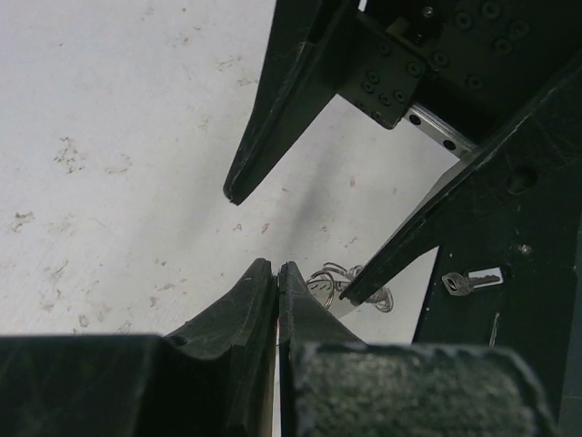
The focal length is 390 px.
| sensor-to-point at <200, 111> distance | 15.3 in |
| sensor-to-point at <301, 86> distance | 5.9 in |
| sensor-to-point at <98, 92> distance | 15.1 in |
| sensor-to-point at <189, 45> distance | 16.3 in |
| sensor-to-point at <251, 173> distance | 6.6 in |
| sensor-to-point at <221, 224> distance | 13.9 in |
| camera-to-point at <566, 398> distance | 13.2 in |
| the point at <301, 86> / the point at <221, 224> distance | 8.7 in |
